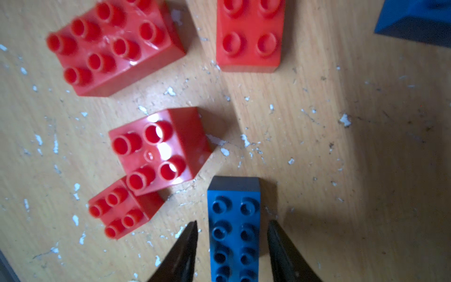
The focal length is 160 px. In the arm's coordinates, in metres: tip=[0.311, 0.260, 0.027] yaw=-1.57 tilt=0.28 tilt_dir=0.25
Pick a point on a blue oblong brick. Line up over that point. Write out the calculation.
Blue oblong brick: at (234, 244)
Where the gripper would land: (229, 229)
Offset right in the picture ≈ 0.003 m
Offset up in the picture ≈ -0.009 m
Picture right, in the arm's axes = (cos(yaw), sin(yaw)) = (cos(-1.57), sin(-1.57)) = (0.001, -1.000)
Picture up, in the arm's axes = (-sin(yaw), cos(yaw)) = (1.000, 0.001)
Move = offset right · picture right + offset up · picture up = 0.003 · (0.001, -1.000) + (-0.009) · (1.000, 0.001) = (-0.009, -0.003) m
Target = tip + move = (0.311, 0.260) + (-0.009, -0.003) = (0.302, 0.257) m
Distance to move = √((-0.009)² + (-0.003)²) = 0.009 m
Already lined up (within 0.02 m)? 0.009 < 0.02, so yes
